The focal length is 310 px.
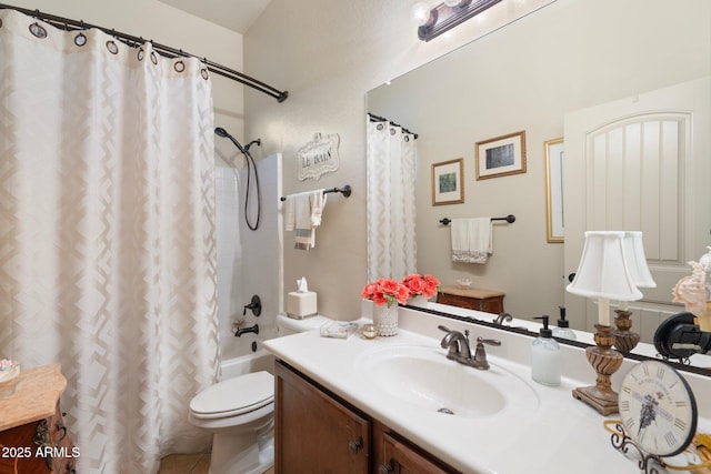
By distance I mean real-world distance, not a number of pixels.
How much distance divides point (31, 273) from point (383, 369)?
1635 mm

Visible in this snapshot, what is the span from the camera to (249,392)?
1.54 metres

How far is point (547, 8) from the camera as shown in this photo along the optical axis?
94 centimetres

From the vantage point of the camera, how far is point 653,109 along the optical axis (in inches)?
30.5

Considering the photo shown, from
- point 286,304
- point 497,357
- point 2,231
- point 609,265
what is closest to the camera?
point 609,265

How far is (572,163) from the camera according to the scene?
916 millimetres

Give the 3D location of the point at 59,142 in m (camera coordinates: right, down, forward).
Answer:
(-1.42, -0.45, 1.47)

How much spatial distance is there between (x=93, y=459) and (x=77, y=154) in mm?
1479

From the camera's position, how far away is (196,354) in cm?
171

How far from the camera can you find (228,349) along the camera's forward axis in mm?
2340

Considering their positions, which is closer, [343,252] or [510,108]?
[510,108]

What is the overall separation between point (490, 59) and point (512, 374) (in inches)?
41.5

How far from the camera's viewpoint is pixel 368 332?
4.09 feet

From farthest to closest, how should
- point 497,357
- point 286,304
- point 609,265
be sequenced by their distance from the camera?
1. point 286,304
2. point 497,357
3. point 609,265

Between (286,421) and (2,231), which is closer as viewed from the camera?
(286,421)

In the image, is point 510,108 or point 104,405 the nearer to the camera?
point 510,108

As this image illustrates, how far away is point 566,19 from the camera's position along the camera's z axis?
0.92 meters

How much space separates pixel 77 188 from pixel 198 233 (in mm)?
561

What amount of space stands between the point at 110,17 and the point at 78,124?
42.5 inches

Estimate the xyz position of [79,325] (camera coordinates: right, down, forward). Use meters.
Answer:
(-1.32, 0.42, 1.46)

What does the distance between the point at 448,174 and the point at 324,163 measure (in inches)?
30.1

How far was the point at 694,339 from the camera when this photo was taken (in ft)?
2.37

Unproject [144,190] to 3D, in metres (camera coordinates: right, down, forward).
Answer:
(-1.09, -0.24, 1.58)
